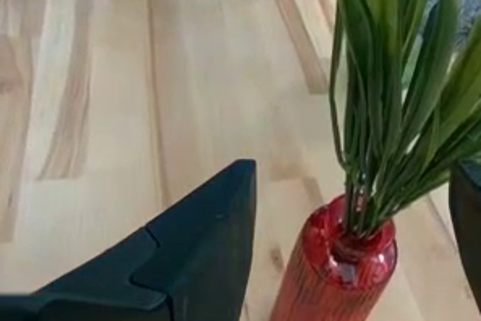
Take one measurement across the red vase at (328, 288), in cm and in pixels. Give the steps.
Physical span ≈ 4.7 cm
Edges: (287, 268), (370, 309)
Span in the image = √((370 − 287)² + (309 − 268)²) = 93 px
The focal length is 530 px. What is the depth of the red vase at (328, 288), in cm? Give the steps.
Distance from the camera = focal length × physical span ÷ span in the image = 530 × 4.7 ÷ 93 = 26.8 cm
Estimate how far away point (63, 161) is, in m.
0.394
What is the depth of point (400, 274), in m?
0.385
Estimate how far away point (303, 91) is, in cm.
50.5
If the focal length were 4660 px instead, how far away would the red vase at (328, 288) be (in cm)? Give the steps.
Distance from the camera = focal length × physical span ÷ span in the image = 4660 × 4.7 ÷ 93 = 235.5 cm
